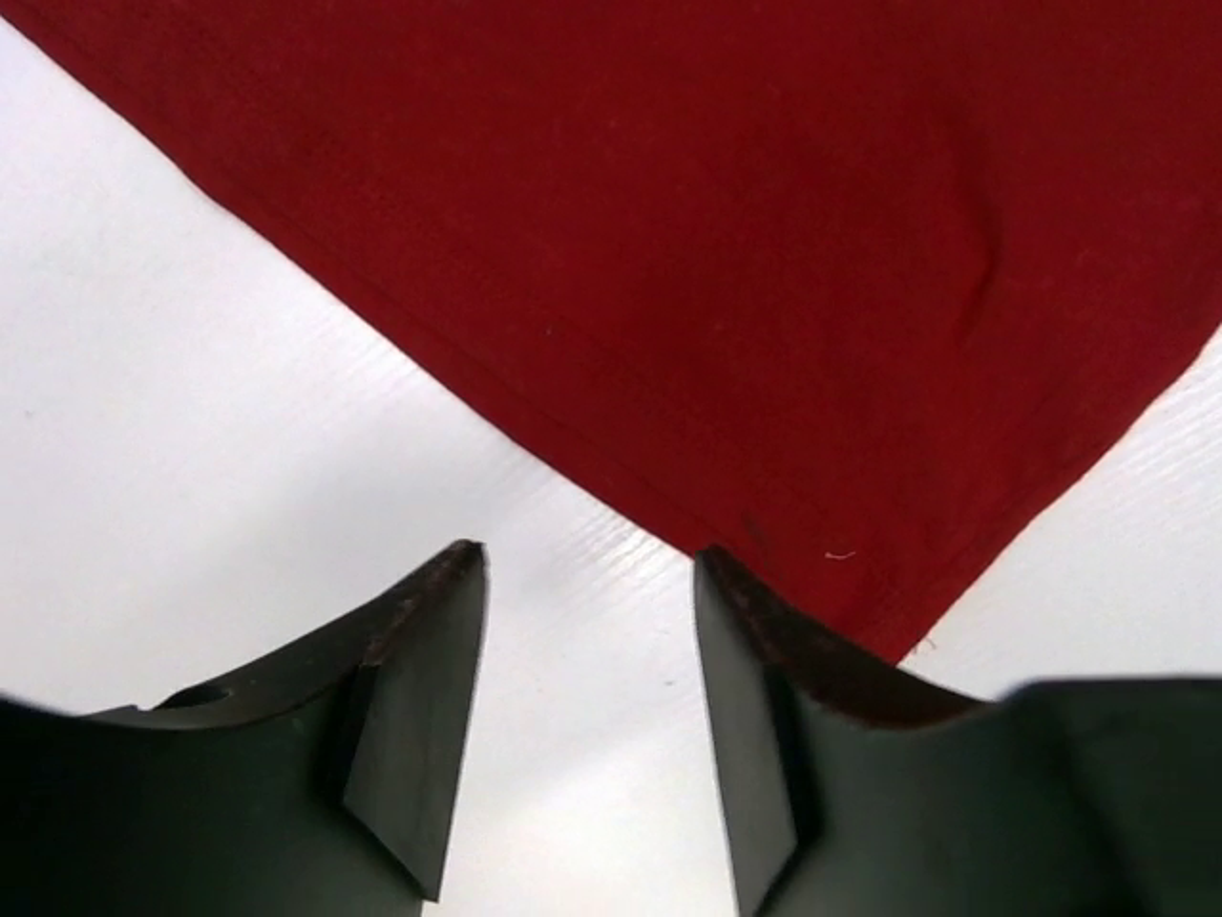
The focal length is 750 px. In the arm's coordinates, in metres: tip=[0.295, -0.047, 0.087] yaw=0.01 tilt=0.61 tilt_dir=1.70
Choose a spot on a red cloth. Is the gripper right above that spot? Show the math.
Red cloth: at (821, 277)
Going straight down, the gripper lands at: (617, 455)
Error right in the picture ≈ 0.055 m
Error up in the picture ≈ 0.049 m
Picture right, in the arm's axes = (cos(yaw), sin(yaw)) = (cos(0.01), sin(0.01)) = (1.000, 0.010)
Picture up, in the arm's axes = (-sin(yaw), cos(yaw)) = (-0.010, 1.000)
Move = error right * picture right + error up * picture up = 0.055 * (1.000, 0.010) + 0.049 * (-0.010, 1.000) = (0.055, 0.050) m
Goal = tip + move = (0.295, -0.047) + (0.055, 0.050) = (0.350, 0.003) m
Length of the move = sqrt(0.055^2 + 0.050^2) = 0.074 m
Lined up (within 0.02 m)? 0.074 >= 0.02, so no
